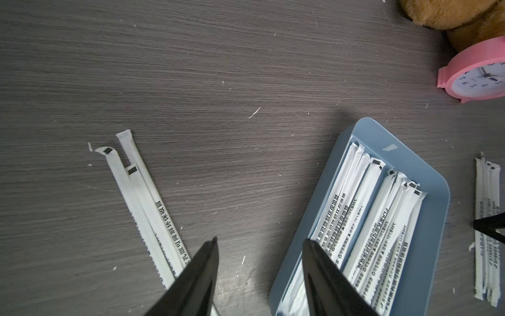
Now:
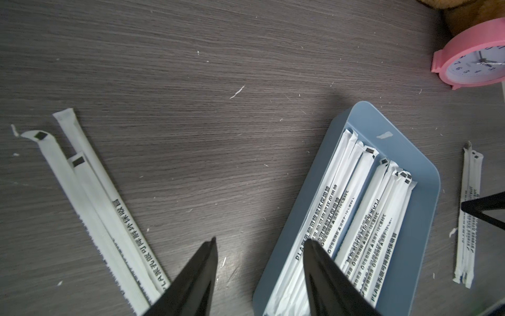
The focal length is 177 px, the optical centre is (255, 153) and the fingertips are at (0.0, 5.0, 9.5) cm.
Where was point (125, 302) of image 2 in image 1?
[162, 289]
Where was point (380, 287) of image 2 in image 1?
[393, 296]
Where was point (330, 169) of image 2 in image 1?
[339, 179]
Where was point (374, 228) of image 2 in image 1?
[385, 236]
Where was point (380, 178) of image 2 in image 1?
[389, 188]
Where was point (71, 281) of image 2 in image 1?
[122, 267]
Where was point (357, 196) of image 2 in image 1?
[366, 204]
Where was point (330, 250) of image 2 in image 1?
[341, 255]
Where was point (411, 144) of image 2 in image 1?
[417, 156]
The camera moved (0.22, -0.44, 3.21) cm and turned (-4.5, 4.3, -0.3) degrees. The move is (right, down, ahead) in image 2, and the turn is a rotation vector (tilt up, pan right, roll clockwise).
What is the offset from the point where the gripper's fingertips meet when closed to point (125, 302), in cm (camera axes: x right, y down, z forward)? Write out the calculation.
In image 1: (162, 289)
Lens distortion: small
Without the rotation = (162, 289) rotated by (4.5, -4.3, 0.3) degrees = (149, 273)
Shift in y = 273 - 302 = -29 px
Pixels from centre = 273 - 153 = 120 px
Depth = (focal length · move down - pixels from centre · move ahead) / shift = (177 · (-0.44) - 120 · 3.21) / (-29) = (-77.88 - 385.2) / (-29) = -463.08 / (-29) = 16.0 cm
Right of the camera ≈ -11.9 cm
Down from the camera ≈ 12.7 cm
From the fingertips = (right, down, depth) - fingertips = (-11.9, 12.7, 16.0) - (0.0, 5.0, 9.5) = (-11.9, 7.7, 6.5) cm
If I closed now, would that point be between the fingertips? no
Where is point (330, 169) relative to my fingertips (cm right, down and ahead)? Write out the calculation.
In image 1: (339, 179)
Lens distortion: small
Without the rotation = (339, 179) rotated by (4.5, -4.3, 0.3) degrees = (323, 165)
Shift in x = 323 - 330 = -7 px, too small to triangulate
Depth ≈ 22.0 cm
Right of the camera = (x - centre x) · depth / focal length = (330 - 255) · 22.0 / 177 = 9.3 cm
Down from the camera = (y - centre y) · depth / focal length = (169 - 153) · 22.0 / 177 = 2.0 cm
From the fingertips = (right, down, depth) - fingertips = (9.3, 2.0, 22.0) - (0.0, 5.0, 9.5) = (9.3, -3.0, 12.5) cm
If I closed now, would that point be between the fingertips? no
